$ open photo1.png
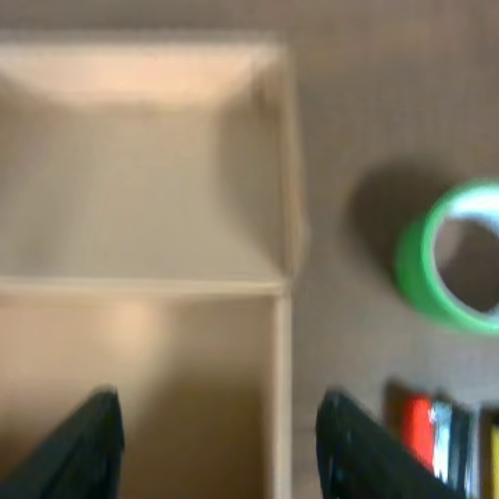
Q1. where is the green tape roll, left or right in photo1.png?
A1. right

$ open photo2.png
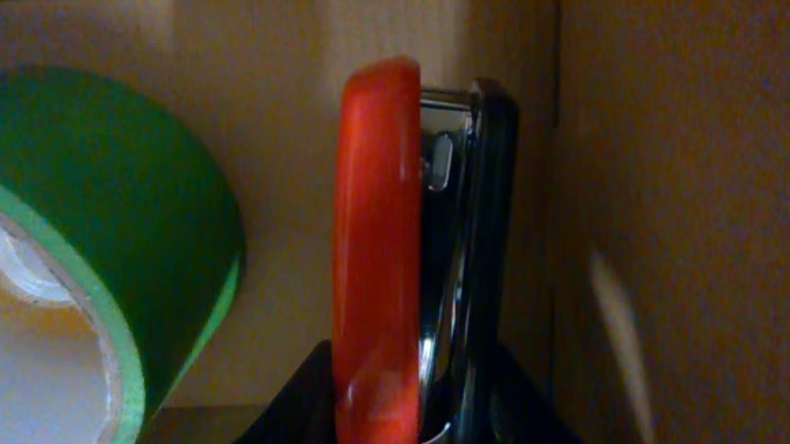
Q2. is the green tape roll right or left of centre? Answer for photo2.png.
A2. left

